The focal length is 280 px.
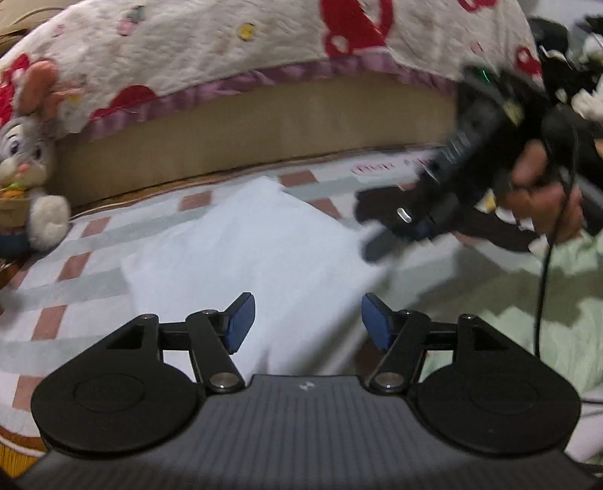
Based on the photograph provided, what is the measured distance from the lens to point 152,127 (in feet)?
1.77

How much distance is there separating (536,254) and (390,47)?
1.752 feet

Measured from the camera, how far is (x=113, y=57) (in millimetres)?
423

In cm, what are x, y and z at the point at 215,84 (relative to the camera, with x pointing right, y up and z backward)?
(-18.3, 30.9, -50.1)

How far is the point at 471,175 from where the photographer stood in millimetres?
162

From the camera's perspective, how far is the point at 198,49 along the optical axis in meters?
0.46

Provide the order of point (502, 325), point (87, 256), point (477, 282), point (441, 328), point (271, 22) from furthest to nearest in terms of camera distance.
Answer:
point (271, 22) > point (87, 256) > point (477, 282) > point (502, 325) > point (441, 328)

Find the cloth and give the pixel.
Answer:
[241,256]

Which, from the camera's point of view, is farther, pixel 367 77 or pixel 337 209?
pixel 367 77

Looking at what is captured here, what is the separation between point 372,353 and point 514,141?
0.21 m

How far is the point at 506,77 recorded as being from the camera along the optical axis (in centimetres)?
14.0

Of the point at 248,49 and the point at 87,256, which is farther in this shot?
the point at 248,49

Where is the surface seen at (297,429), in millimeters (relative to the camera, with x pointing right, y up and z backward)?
(-2, -39, -47)

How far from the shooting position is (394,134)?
672 mm

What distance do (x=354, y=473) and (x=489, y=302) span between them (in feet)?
0.98

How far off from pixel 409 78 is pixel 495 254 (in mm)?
476

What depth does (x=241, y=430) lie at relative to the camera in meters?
0.05

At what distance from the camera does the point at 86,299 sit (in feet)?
1.03
